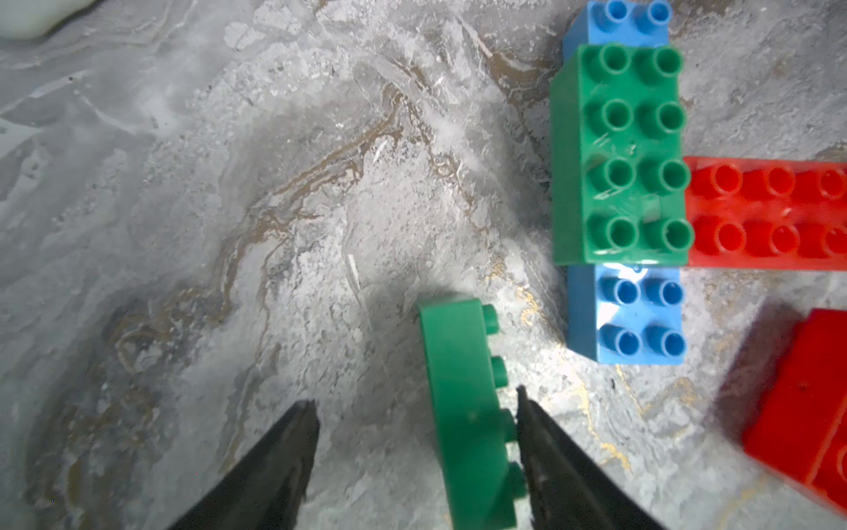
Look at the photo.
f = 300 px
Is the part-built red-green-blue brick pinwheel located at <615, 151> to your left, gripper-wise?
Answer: no
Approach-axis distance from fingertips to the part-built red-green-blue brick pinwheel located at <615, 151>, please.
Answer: 3.6 cm
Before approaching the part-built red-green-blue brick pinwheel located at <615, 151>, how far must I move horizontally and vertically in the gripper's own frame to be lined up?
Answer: 6.4 cm right; 7.2 cm up
